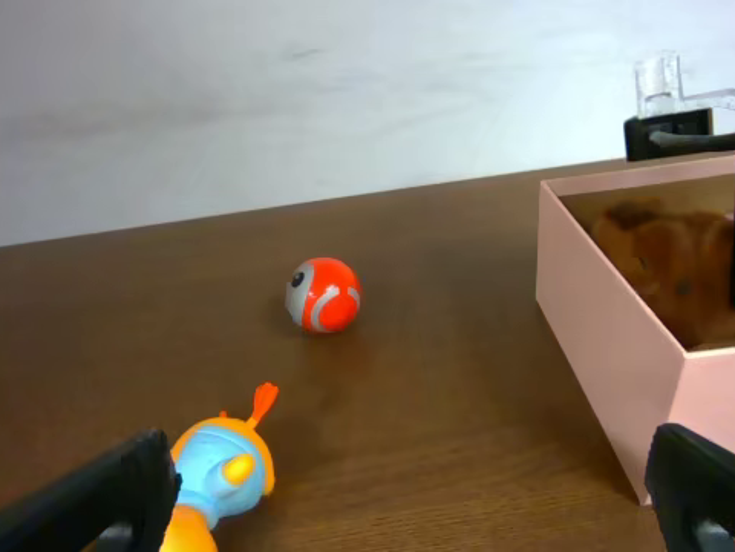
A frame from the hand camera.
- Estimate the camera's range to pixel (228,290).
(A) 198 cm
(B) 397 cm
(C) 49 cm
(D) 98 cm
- C
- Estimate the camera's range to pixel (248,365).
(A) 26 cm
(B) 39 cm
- B
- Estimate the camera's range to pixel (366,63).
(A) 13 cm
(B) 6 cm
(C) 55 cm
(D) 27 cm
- C
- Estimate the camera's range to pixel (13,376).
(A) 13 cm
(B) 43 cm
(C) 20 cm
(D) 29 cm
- B
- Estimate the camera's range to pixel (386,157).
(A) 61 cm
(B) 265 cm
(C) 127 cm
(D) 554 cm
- A
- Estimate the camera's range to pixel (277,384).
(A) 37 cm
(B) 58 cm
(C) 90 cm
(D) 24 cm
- A
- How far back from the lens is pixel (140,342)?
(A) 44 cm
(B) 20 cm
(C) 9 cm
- A
